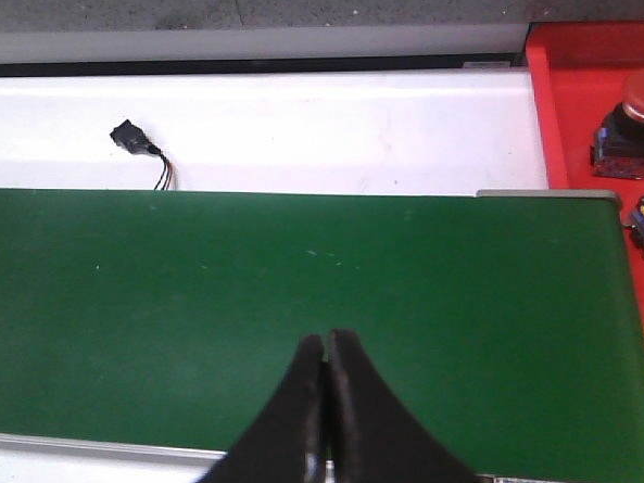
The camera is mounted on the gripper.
which farther the point at [237, 155] or the point at [47, 345]: The point at [237, 155].
distance the point at [137, 333] to the point at [206, 179]: 16.0 centimeters.
range the point at [551, 90] to the point at [47, 345]: 36.5 centimeters.
camera depth of the point at [206, 179]: 41.4 centimeters.
far object the point at [551, 90] vs the point at [137, 333]: The point at [551, 90].
